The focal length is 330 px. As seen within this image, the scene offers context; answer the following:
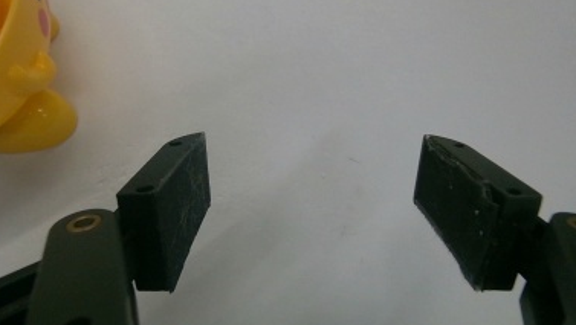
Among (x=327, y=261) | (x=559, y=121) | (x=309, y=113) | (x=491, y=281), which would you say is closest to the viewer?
(x=491, y=281)

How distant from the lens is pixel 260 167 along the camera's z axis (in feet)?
0.523

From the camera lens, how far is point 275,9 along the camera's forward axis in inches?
8.09

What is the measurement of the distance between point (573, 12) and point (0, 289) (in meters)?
0.354

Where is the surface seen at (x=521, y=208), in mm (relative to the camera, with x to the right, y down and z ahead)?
(51, 10, 72)

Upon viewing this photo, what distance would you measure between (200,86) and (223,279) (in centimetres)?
9.8

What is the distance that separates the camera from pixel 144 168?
0.086 meters

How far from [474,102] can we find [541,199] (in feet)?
0.466

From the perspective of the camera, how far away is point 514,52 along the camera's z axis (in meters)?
0.218

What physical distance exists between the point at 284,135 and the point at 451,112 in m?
0.099

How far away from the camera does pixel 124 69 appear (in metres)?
0.174

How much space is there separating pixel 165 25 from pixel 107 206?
0.108m

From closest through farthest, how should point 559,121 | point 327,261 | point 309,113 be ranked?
point 327,261 → point 309,113 → point 559,121

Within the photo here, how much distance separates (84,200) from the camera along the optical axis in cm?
14.3

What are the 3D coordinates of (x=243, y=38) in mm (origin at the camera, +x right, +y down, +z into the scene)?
(-26, -71, 192)

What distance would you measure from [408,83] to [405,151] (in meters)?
0.047

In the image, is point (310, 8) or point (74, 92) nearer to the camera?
point (74, 92)

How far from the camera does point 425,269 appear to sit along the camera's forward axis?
0.149m

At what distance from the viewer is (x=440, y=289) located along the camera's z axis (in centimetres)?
14.6

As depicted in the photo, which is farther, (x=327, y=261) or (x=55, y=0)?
(x=55, y=0)

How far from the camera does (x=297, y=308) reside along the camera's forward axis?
136 millimetres

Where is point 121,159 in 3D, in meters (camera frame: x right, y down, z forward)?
(-0.076, -0.001, 0.153)

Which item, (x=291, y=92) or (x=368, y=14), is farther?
(x=368, y=14)
